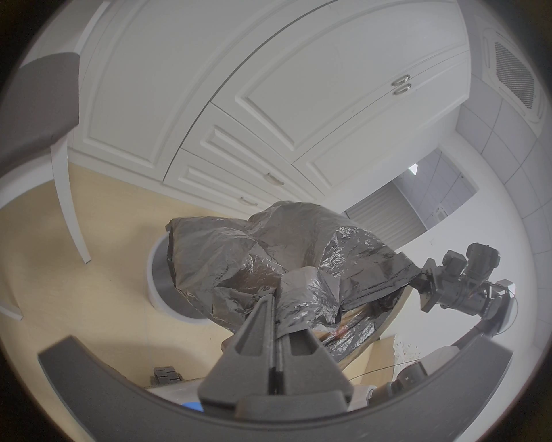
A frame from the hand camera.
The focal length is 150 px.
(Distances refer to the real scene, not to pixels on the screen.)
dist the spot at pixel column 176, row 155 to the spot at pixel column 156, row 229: 0.284m
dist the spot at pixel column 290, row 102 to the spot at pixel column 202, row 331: 0.807m
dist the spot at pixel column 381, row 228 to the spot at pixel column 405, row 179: 1.927m
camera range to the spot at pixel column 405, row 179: 3.747m
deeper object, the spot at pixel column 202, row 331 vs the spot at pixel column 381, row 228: the spot at pixel column 381, row 228
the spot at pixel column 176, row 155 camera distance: 0.431m
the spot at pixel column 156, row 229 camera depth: 0.471m
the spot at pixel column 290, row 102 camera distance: 0.391m
